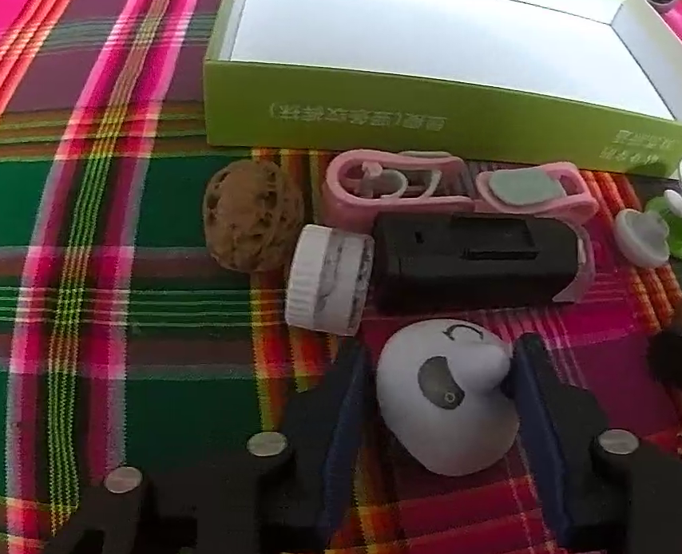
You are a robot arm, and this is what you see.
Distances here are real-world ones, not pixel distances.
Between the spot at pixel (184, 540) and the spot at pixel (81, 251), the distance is 99 mm.
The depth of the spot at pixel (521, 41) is 230 mm.
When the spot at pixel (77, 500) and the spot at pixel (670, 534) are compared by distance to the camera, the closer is the spot at pixel (670, 534).
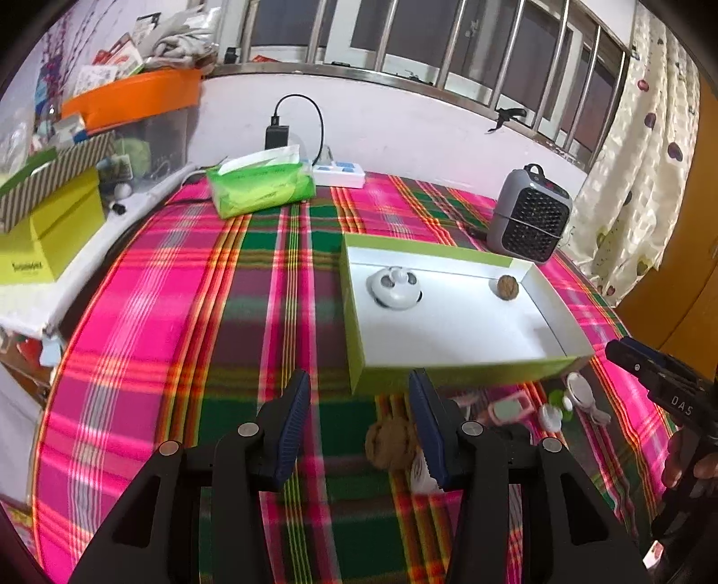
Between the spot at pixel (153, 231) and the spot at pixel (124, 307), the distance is 132 mm.
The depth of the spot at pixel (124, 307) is 179 mm.
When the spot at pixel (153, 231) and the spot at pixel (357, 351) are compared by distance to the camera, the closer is the spot at pixel (357, 351).
